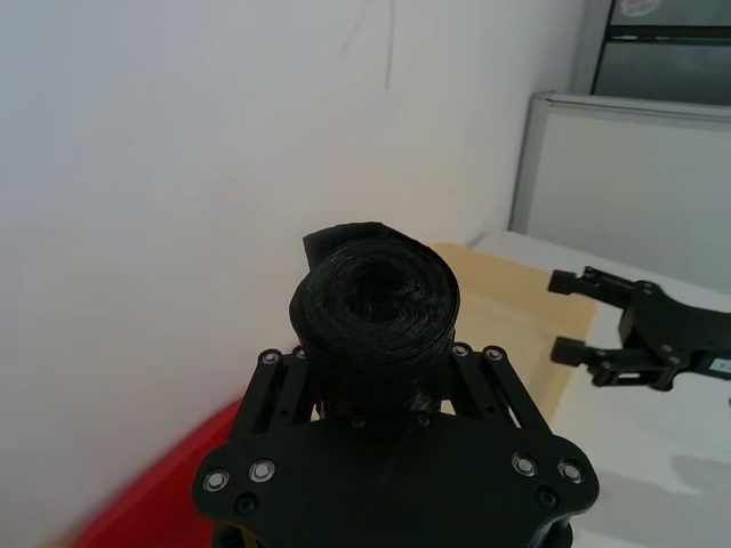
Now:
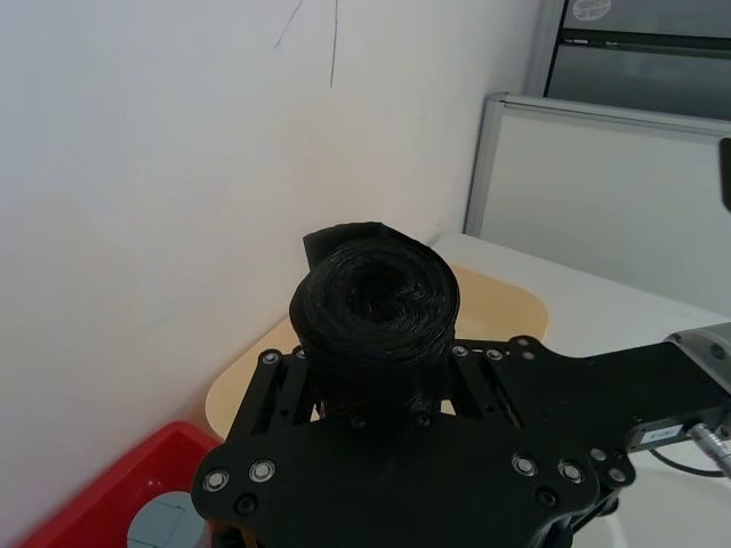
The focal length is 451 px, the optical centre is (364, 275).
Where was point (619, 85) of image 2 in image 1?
[671, 79]
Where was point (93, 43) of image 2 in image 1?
[198, 59]
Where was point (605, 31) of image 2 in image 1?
[655, 26]
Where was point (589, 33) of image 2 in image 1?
[638, 29]
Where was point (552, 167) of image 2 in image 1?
[599, 163]
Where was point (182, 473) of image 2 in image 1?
hidden
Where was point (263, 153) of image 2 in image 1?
[327, 151]
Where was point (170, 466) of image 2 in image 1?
hidden
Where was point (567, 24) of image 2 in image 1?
[614, 21]
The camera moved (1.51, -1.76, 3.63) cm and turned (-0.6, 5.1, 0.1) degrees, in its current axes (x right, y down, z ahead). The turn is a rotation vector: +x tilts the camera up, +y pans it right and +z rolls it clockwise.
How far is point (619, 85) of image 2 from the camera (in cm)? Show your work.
In image 1: (671, 79)
Lens distortion: small
Without the rotation = (671, 79) rotated by (0.6, -5.1, -0.1) degrees = (616, 84)
Disparity in x = 616 − 619 = -3 px, too small to triangulate
Depth by eye ≈ 112.9 cm
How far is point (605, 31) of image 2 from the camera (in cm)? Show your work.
In image 1: (655, 26)
Lens distortion: small
Without the rotation = (655, 26) rotated by (0.6, -5.1, -0.1) degrees = (602, 32)
Disparity in x = 602 − 605 = -3 px, too small to triangulate
Depth by eye ≈ 110.2 cm
